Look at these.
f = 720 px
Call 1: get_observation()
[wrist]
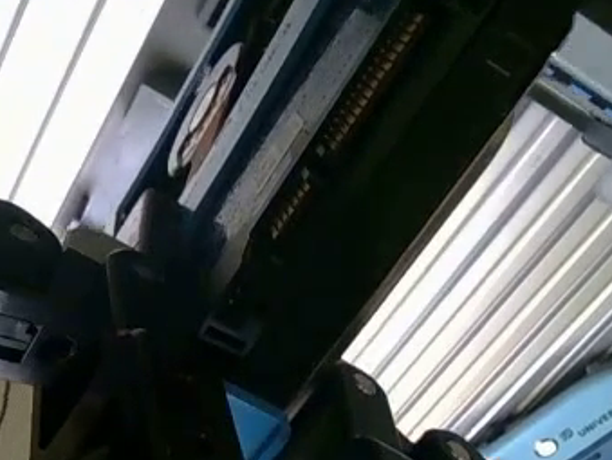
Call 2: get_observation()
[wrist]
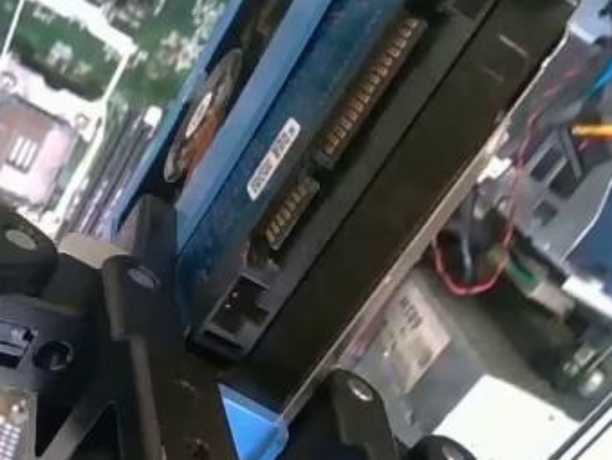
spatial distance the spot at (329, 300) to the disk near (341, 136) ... 25 millimeters
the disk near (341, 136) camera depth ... 109 millimeters
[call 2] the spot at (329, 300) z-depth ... 112 millimeters
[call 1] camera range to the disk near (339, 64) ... 114 millimeters
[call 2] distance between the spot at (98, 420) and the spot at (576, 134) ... 261 millimeters
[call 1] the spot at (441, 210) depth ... 112 millimeters
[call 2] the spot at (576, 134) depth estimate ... 305 millimeters
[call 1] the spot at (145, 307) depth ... 105 millimeters
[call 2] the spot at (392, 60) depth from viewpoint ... 107 millimeters
